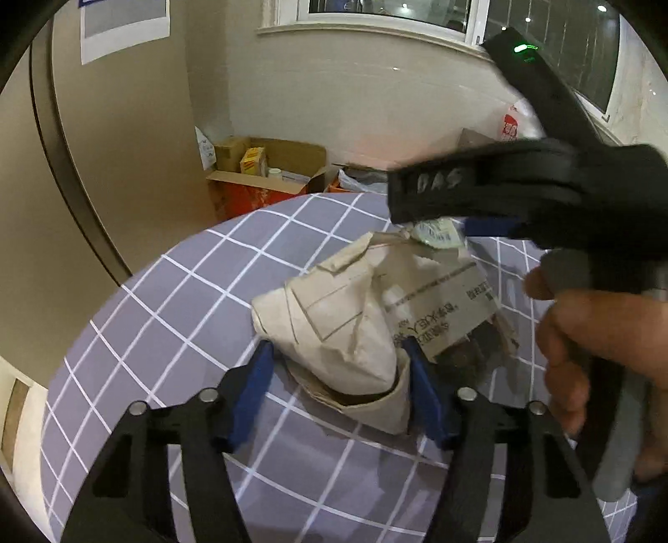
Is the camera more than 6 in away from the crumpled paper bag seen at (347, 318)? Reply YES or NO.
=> NO.
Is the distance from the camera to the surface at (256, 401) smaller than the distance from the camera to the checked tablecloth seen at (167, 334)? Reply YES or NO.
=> YES.
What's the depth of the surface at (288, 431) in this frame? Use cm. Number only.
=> 10.2
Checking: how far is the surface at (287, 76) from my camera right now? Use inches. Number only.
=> 30.3
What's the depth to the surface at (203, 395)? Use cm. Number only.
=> 7.2
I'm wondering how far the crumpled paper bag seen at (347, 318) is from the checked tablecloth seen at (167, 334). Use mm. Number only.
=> 105
